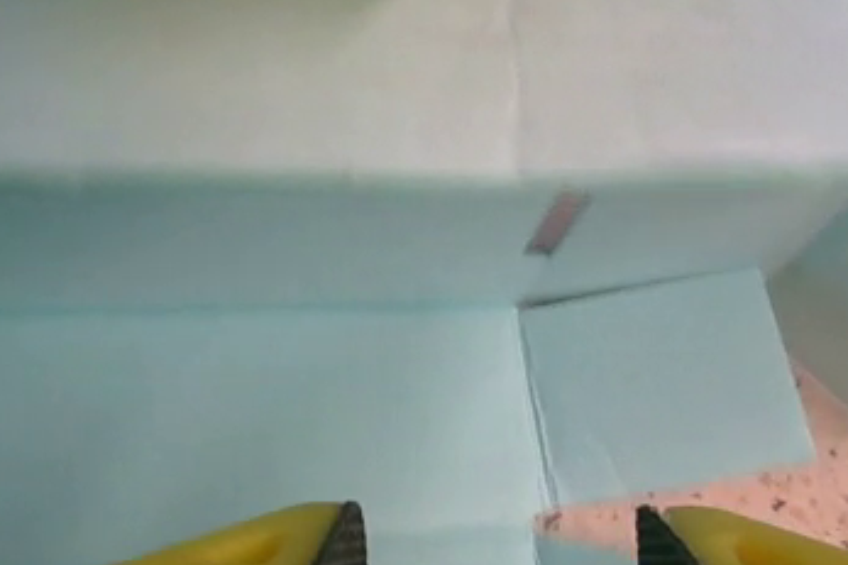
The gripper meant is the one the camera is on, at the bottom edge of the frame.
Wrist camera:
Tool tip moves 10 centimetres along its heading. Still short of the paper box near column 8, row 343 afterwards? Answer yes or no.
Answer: no
